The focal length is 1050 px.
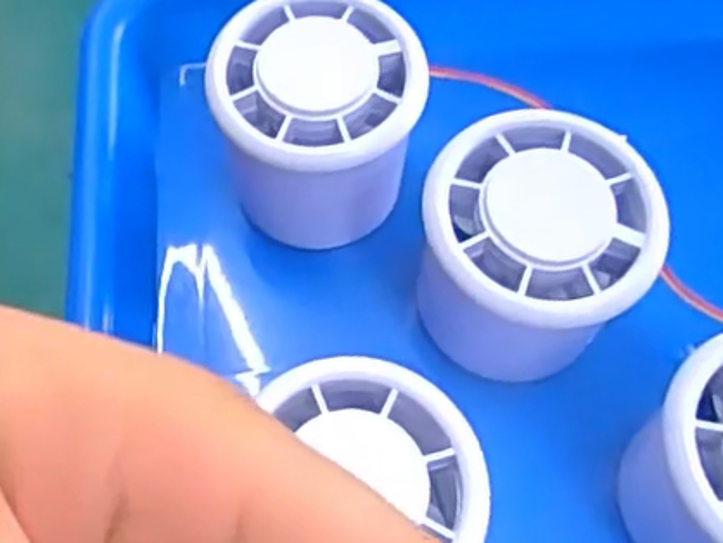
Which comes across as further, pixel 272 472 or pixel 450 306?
pixel 450 306

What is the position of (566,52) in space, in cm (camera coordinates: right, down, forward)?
(6.5, -6.9, 33.6)

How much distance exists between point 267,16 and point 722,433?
0.488 feet

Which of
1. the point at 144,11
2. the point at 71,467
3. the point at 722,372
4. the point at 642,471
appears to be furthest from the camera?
the point at 144,11

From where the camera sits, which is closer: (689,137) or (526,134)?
(526,134)

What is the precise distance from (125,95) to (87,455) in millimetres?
192

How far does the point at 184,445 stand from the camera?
14.2 centimetres

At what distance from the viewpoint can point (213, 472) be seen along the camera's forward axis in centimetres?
14.1

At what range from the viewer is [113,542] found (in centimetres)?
14.6

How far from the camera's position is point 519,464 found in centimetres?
29.3

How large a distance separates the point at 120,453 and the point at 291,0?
167 mm

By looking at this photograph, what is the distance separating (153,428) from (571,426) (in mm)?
171

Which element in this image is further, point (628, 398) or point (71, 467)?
point (628, 398)

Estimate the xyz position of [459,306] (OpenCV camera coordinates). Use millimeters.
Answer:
(27, 10, 295)

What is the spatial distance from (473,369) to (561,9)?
117 mm

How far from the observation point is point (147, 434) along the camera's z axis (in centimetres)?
14.2

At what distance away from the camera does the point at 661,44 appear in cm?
33.5

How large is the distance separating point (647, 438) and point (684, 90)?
11.8 centimetres

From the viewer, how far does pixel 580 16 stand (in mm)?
330

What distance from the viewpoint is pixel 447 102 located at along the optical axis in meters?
0.289

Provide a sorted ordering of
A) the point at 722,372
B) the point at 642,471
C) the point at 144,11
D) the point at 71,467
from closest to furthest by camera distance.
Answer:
the point at 71,467, the point at 722,372, the point at 642,471, the point at 144,11

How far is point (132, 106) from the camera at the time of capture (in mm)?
315

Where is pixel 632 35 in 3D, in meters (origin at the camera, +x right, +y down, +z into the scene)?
(0.085, -0.074, 0.334)
